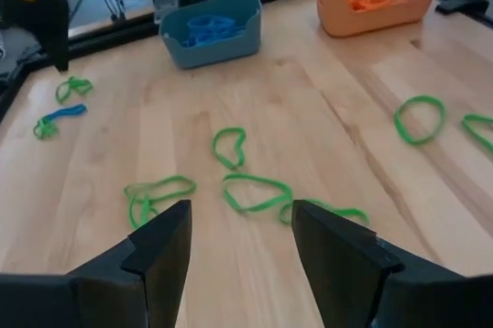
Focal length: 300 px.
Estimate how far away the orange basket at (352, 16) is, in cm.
40.2
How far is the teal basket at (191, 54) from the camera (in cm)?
43.0
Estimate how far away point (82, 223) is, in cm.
31.0
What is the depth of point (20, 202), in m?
0.352
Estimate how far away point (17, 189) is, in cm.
37.0
